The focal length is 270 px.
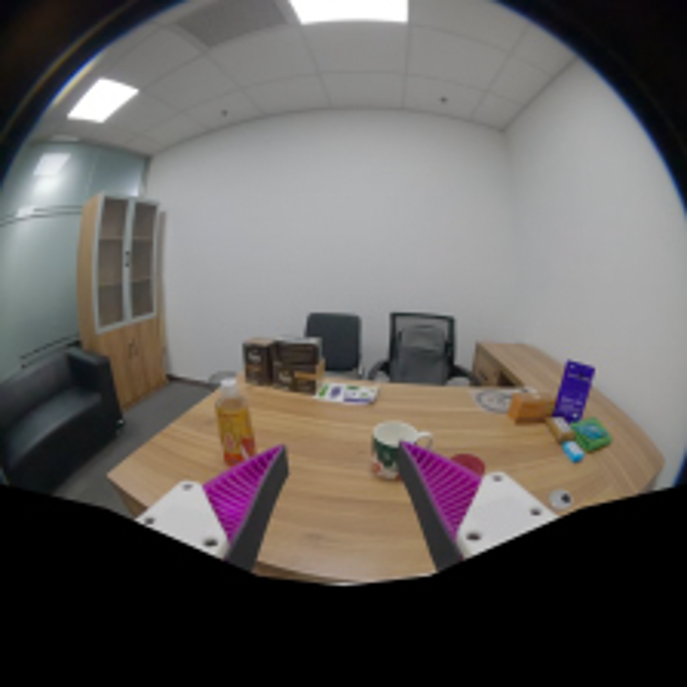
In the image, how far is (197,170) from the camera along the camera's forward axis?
1.735 meters

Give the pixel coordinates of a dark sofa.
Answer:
(47, 424)

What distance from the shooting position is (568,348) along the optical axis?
113.8 centimetres

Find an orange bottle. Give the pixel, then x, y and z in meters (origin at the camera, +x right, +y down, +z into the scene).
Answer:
[234,421], at (-0.208, 0.150, 0.459)

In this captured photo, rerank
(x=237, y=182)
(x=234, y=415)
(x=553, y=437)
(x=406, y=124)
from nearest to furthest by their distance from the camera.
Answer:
(x=234, y=415) < (x=553, y=437) < (x=406, y=124) < (x=237, y=182)

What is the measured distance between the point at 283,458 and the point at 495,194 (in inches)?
87.19

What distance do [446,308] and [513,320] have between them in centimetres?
59.2

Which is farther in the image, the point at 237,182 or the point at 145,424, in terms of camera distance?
the point at 237,182

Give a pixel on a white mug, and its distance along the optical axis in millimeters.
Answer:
[391,449], 454 millimeters

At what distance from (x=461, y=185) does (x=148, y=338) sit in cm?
287.5

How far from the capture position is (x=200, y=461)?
47.3 cm

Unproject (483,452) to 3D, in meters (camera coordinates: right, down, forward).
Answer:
(0.336, 0.269, 0.550)

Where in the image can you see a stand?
(575,391)

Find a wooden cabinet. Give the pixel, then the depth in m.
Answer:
(124, 283), 1.543 m

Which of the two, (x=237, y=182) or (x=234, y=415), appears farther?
(x=237, y=182)

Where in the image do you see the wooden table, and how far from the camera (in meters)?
(323, 507), 0.401 meters

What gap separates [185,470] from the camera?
43.3 centimetres

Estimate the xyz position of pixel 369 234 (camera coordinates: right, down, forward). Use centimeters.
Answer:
(17.0, -75.2, 176.9)

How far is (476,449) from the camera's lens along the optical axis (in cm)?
56.5

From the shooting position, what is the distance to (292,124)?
158.1cm

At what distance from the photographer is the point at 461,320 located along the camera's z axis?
1839mm

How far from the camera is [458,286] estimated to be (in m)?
1.787

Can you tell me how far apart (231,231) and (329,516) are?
2072mm
